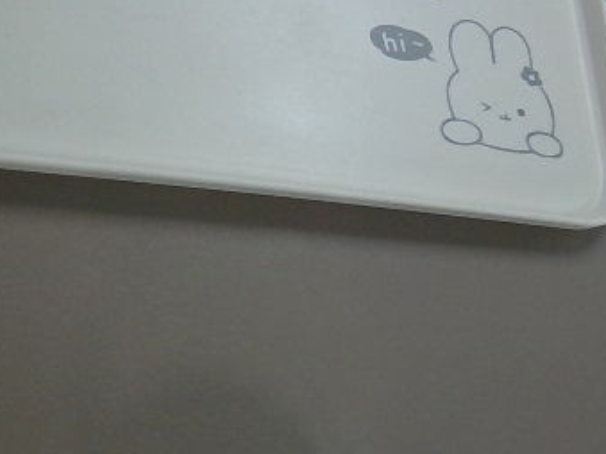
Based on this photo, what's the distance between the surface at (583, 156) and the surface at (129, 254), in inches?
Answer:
Roughly 7.9 inches in a straight line.
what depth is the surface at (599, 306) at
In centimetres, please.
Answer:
I'd say 33.2 centimetres.
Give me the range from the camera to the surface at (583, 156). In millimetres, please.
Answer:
That's 357 millimetres.
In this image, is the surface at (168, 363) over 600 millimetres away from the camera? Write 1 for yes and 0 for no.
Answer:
0
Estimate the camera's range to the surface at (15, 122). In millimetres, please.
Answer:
That's 278 millimetres.
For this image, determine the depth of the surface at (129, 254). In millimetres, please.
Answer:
Roughly 275 millimetres.
